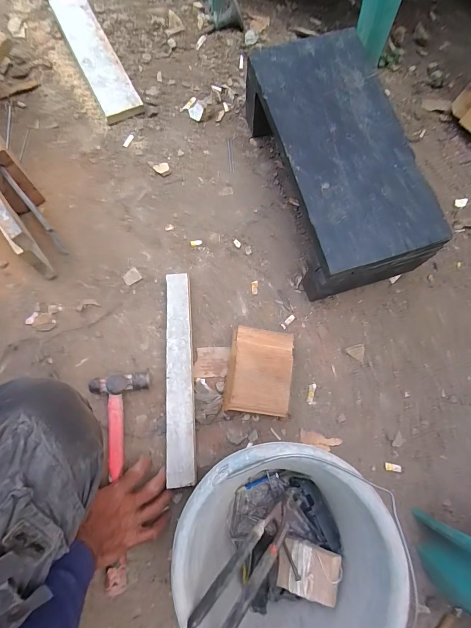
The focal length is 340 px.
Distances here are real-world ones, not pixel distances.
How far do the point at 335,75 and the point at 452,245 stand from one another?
0.362m

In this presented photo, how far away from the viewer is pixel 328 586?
42.4 centimetres

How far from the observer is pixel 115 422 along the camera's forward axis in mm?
546

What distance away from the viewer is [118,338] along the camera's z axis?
1.972ft

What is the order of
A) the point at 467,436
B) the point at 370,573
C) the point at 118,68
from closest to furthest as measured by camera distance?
the point at 370,573 < the point at 467,436 < the point at 118,68

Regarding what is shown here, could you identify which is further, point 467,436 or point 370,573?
point 467,436

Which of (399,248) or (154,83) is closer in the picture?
(399,248)

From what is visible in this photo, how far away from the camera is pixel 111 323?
1.979 ft

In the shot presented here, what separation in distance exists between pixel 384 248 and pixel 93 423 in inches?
17.07

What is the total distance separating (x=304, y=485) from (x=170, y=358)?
11.23 inches

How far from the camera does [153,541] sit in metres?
0.526

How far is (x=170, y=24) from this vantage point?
27.58 inches

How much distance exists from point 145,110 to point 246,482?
0.715 m

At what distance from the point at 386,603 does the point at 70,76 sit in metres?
0.987

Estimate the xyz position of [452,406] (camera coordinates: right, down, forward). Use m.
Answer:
(0.368, 0.157, 0.573)

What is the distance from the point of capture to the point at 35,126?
684mm

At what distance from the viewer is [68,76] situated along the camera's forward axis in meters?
0.682

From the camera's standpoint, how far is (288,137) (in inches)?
20.91

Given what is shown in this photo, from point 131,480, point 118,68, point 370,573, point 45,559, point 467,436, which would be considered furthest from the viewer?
point 118,68

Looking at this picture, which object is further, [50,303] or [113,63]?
[113,63]

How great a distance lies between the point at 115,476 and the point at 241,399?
23.0cm

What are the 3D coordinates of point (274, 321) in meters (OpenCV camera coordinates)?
(0.070, 0.014, 0.609)

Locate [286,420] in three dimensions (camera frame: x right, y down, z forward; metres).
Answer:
(0.086, 0.180, 0.571)
